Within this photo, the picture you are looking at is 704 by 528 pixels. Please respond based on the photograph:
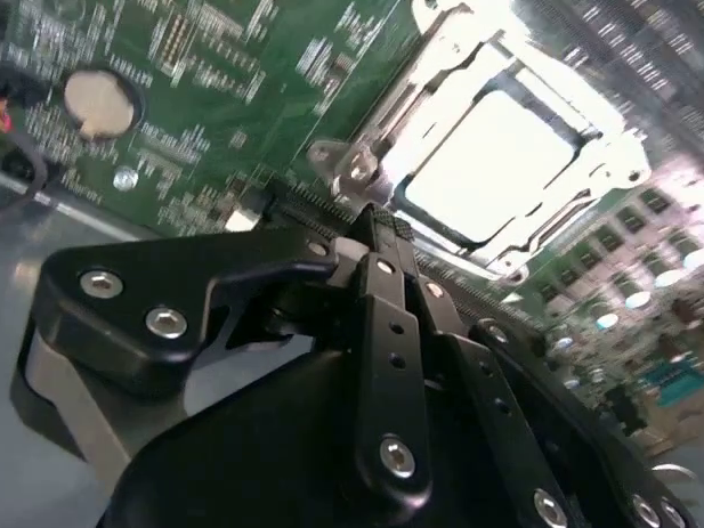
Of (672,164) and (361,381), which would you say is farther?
(672,164)

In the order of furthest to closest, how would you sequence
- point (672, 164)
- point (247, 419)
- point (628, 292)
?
1. point (628, 292)
2. point (672, 164)
3. point (247, 419)

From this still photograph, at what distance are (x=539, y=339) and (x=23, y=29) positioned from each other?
22.4 centimetres

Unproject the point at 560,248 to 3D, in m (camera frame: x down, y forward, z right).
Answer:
(-0.006, 0.180, 0.083)

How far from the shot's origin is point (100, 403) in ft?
0.22

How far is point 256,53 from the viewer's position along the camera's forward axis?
13.5cm

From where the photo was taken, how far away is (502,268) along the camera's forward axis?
0.18 m

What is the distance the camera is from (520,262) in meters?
0.18

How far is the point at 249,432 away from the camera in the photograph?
66mm

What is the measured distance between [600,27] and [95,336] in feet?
0.49

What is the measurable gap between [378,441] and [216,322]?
0.150 ft

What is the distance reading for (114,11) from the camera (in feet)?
0.42

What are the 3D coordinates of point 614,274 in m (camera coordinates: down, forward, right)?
(0.004, 0.188, 0.110)

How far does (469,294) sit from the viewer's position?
0.19 metres

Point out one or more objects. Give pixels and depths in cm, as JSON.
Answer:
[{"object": "cpu", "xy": [507, 160], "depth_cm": 14.9}]

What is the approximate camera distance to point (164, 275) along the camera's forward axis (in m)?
0.08

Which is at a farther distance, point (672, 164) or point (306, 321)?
point (672, 164)

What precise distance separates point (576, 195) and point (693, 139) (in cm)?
4.1
